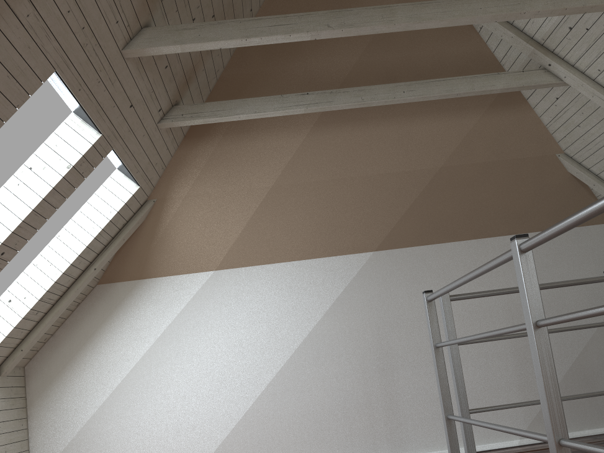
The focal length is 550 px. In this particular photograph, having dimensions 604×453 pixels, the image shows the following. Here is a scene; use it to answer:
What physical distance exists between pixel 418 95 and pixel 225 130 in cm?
105

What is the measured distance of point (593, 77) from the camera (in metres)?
2.80

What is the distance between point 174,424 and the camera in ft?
10.2

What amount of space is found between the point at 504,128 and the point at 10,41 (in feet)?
8.45

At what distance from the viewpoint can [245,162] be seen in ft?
10.4

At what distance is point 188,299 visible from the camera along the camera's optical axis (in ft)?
10.9

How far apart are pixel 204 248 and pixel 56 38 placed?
5.48ft

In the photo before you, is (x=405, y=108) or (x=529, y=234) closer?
(x=405, y=108)

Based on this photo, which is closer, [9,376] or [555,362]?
[9,376]

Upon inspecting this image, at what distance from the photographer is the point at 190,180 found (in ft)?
10.4

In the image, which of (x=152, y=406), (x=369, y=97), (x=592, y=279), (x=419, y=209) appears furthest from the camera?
(x=419, y=209)

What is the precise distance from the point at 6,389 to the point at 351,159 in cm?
232

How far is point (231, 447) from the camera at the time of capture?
3.10 metres

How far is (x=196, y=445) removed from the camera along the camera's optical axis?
10.2ft

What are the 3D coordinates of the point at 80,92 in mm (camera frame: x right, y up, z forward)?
(-822, 490, 2107)

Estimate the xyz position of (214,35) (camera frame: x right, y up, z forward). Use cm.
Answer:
(-33, 72, 220)

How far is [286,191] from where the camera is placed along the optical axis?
326cm

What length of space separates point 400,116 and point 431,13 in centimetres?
95

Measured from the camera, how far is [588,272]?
3475 millimetres

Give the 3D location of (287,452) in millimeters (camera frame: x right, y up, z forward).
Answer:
(-89, -1338, 3102)

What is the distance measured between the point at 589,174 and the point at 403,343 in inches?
59.1

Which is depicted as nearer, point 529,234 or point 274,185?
point 274,185

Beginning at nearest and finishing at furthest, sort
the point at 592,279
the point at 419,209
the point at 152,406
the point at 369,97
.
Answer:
the point at 592,279
the point at 369,97
the point at 152,406
the point at 419,209
